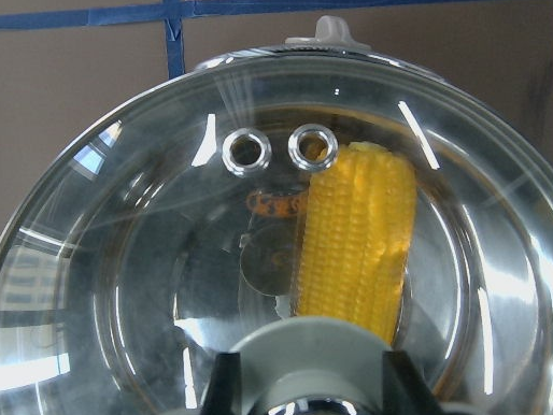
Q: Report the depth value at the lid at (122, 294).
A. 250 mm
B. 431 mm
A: A
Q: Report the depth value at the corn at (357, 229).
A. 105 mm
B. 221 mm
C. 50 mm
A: B
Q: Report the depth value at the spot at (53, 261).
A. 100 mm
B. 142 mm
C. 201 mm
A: C
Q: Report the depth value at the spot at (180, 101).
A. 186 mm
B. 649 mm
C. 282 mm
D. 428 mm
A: A
